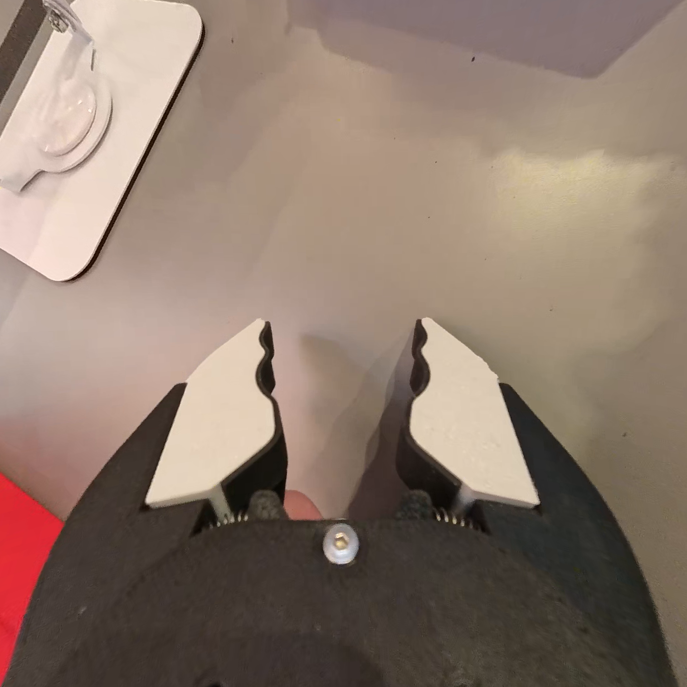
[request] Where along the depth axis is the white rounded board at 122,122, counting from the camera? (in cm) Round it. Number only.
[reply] 21
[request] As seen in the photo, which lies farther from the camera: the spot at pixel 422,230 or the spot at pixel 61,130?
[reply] spot at pixel 61,130
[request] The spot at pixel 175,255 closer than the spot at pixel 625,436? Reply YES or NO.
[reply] NO
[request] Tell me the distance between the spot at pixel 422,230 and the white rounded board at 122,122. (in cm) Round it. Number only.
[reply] 24
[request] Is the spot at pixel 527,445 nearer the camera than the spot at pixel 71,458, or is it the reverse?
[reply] spot at pixel 527,445
